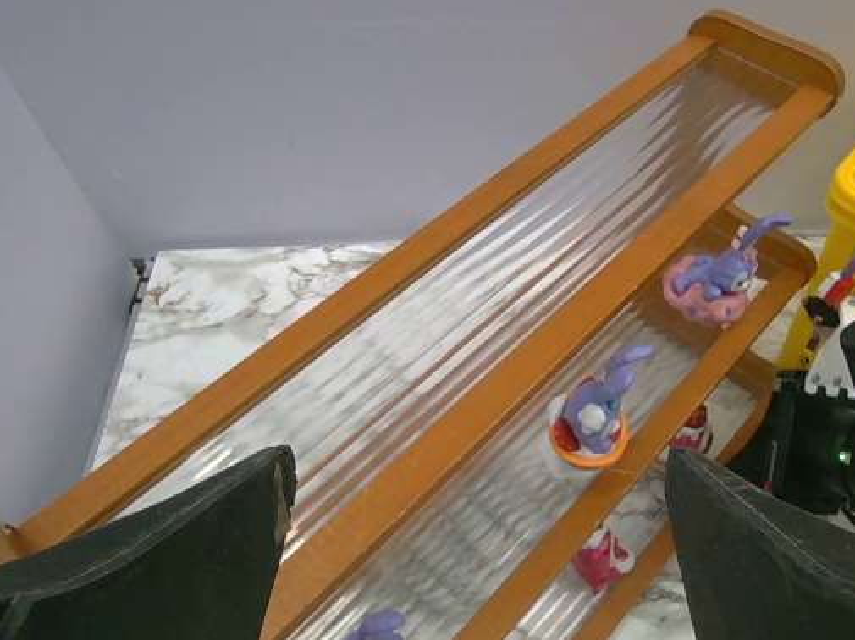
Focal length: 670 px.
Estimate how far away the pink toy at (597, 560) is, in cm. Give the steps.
Actual size ≈ 3.8 cm
Endpoints: (579, 575), (620, 544)
Size in the image = sqrt((620 - 579)^2 + (575 - 544)^2) = 51 px
Distance from the camera = focal length * actual size / size in the image = 670 * 3.8 / 51 = 49.9 cm
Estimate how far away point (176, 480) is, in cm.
26.7
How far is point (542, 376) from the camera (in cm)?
28.9
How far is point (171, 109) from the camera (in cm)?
59.3
